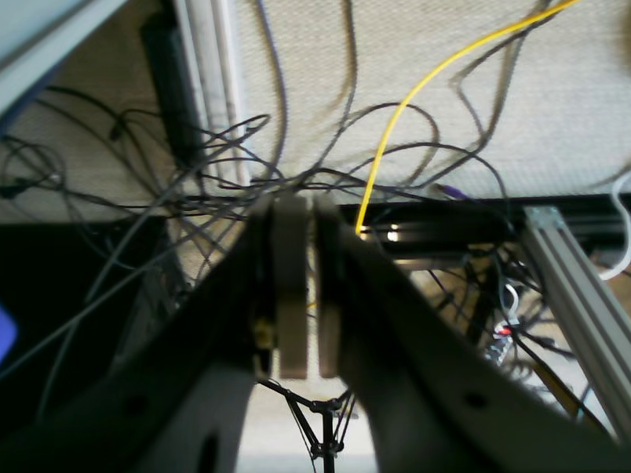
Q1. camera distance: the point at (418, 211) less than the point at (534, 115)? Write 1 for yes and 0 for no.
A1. 0

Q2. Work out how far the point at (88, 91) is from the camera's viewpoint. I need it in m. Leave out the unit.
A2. 0.643

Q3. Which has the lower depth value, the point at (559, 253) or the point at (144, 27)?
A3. point at (144, 27)

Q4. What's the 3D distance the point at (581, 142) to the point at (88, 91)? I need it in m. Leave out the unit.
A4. 0.765

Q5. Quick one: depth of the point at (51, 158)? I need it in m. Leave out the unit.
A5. 0.722

